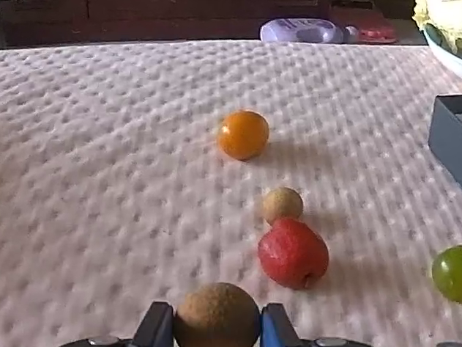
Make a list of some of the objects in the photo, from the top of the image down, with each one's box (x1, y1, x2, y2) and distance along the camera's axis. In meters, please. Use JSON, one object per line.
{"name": "orange fruit", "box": [217, 110, 269, 161], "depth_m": 0.367}
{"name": "red apple", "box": [258, 217, 329, 290], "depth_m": 0.266}

